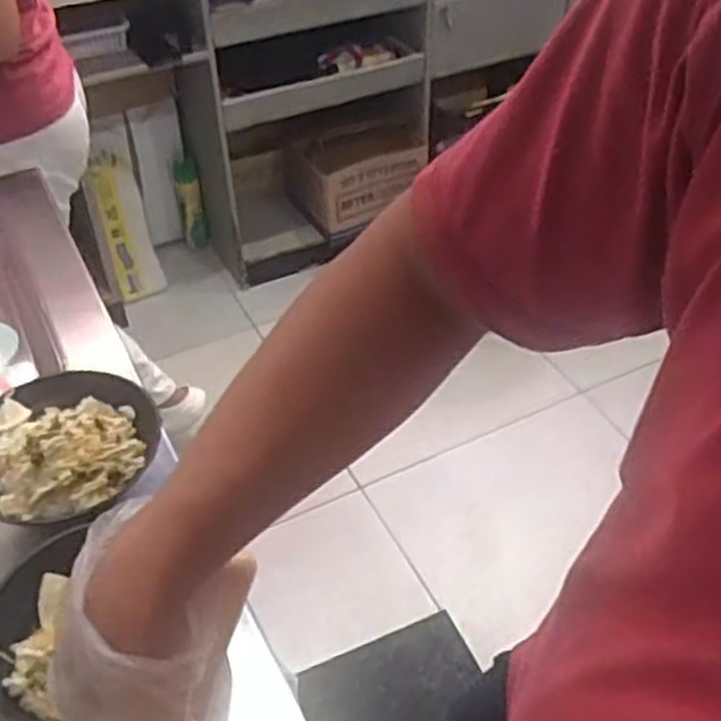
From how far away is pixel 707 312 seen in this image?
26.8 centimetres

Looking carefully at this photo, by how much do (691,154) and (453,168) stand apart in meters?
0.136

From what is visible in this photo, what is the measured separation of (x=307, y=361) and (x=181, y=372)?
5.631 feet

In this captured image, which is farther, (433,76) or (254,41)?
(433,76)

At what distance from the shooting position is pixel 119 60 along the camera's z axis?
6.007 ft

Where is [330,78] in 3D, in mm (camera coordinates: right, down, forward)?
(-72, -669, 1957)

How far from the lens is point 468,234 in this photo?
14.52 inches

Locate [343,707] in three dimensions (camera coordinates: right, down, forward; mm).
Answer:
(-30, 606, 1448)

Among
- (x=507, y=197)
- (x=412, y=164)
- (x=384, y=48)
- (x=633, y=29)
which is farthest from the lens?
(x=412, y=164)

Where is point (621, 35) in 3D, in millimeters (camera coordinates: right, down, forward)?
(90, -112, 285)

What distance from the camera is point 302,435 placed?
1.417 feet

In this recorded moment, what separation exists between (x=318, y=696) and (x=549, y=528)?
0.551 meters

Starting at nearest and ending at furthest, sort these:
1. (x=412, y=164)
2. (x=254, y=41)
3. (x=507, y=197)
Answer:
(x=507, y=197), (x=254, y=41), (x=412, y=164)

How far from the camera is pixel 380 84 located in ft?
6.694

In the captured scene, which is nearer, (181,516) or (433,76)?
(181,516)

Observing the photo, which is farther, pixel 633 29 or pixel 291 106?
pixel 291 106

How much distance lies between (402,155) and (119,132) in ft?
2.412

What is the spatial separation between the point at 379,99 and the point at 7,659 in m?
1.723

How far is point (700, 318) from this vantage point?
27.3 centimetres

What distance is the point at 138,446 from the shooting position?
793mm

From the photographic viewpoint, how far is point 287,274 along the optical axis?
7.418 ft

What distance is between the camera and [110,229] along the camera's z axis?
6.929 ft

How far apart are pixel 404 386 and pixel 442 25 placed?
1.760m
